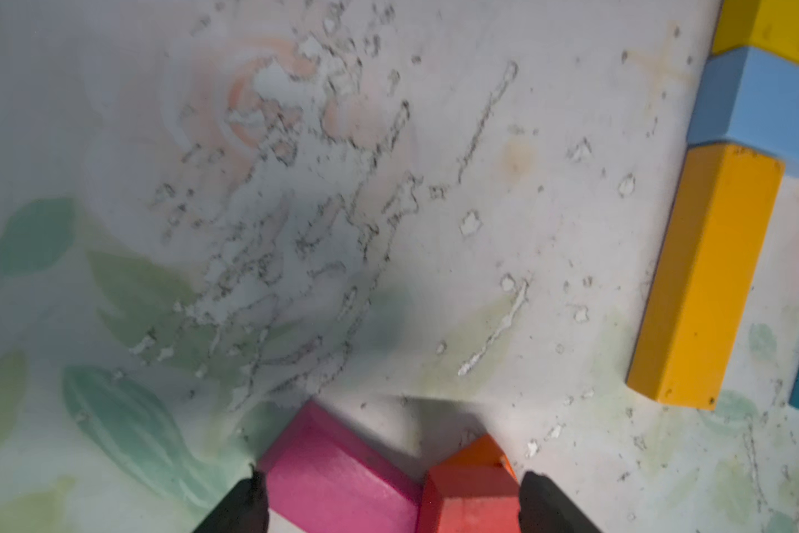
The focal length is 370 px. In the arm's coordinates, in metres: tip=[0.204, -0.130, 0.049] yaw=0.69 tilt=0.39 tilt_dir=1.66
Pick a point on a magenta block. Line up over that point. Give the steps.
Magenta block: at (338, 498)
Where the gripper would land: (370, 404)
Error right in the image: about -0.013 m
Error up in the image: about -0.022 m
Image right, in the arm's axes = (cos(yaw), sin(yaw)) = (cos(0.69), sin(0.69)) = (0.771, 0.637)
Image up, in the arm's axes = (-sin(yaw), cos(yaw)) = (-0.637, 0.771)
Move = error right * image right + error up * image up = -0.013 * (0.771, 0.637) + (-0.022) * (-0.637, 0.771) = (0.004, -0.025) m
Goal = tip + move = (0.204, -0.130) + (0.004, -0.025) = (0.208, -0.155) m
Distance to move = sqrt(0.004^2 + (-0.025)^2) = 0.025 m
Lined up to begin with (within 0.02 m)? 0.025 >= 0.02, so no
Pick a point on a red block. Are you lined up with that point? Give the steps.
Red block: at (466, 515)
Where the gripper would land: (370, 404)
Error right in the image: about 0.026 m
Error up in the image: about -0.025 m
Image right, in the arm's axes = (cos(yaw), sin(yaw)) = (cos(0.69), sin(0.69)) = (0.771, 0.637)
Image up, in the arm's axes = (-sin(yaw), cos(yaw)) = (-0.637, 0.771)
Move = error right * image right + error up * image up = 0.026 * (0.771, 0.637) + (-0.025) * (-0.637, 0.771) = (0.036, -0.003) m
Goal = tip + move = (0.204, -0.130) + (0.036, -0.003) = (0.240, -0.133) m
Distance to move = sqrt(0.036^2 + (-0.003)^2) = 0.036 m
Lined up (within 0.02 m)? 0.036 >= 0.02, so no
